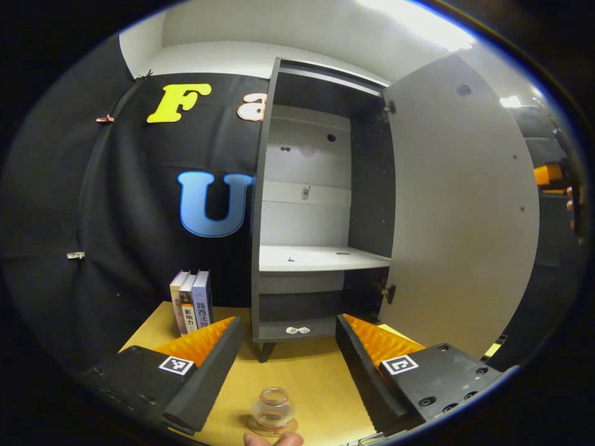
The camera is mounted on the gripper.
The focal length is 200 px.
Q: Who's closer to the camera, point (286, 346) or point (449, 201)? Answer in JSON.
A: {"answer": "point (449, 201)"}
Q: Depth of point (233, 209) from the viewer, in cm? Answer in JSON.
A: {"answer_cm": 79.3}
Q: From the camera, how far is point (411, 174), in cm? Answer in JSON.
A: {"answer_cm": 43.0}
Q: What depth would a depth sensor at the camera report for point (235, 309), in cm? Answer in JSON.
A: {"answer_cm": 74.7}
